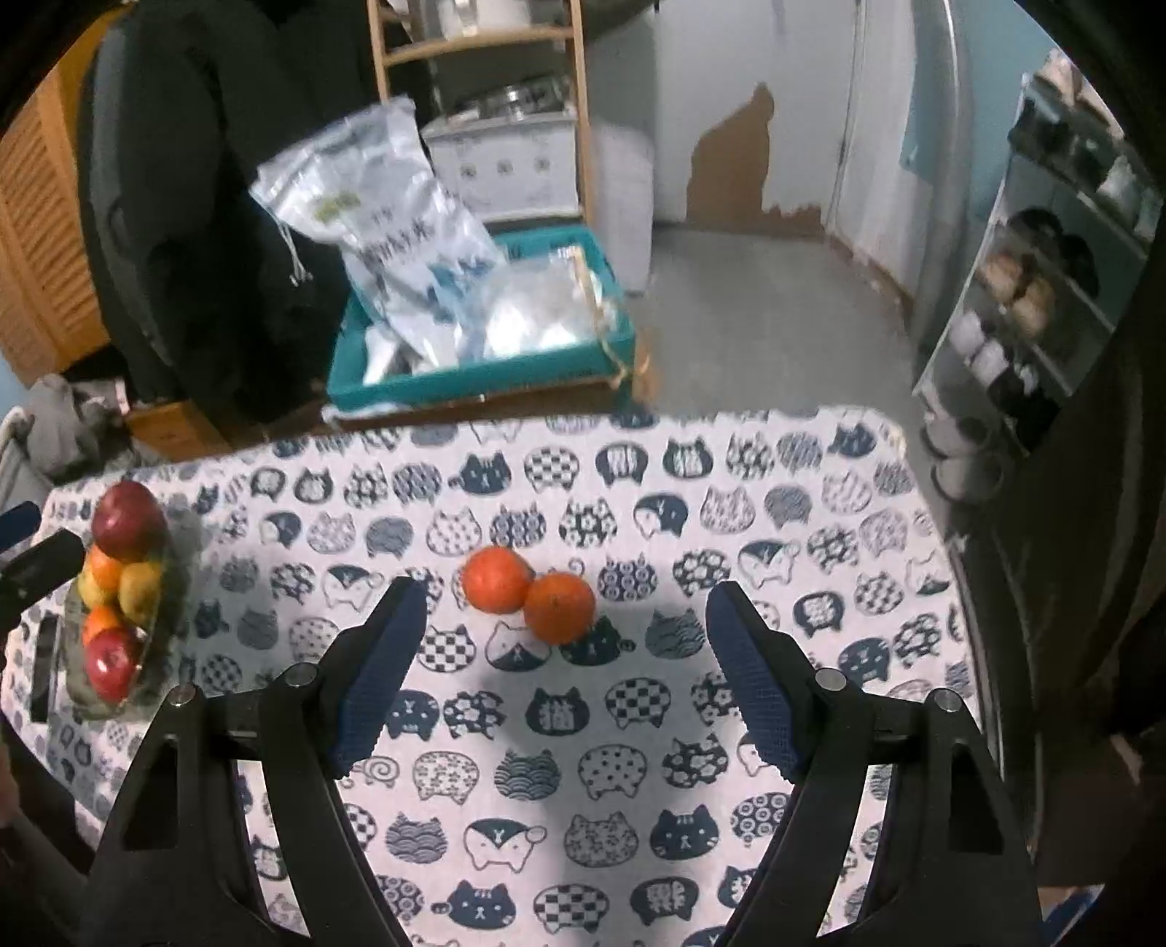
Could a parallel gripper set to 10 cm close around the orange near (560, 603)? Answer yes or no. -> yes
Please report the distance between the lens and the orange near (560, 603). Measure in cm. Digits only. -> 26.1
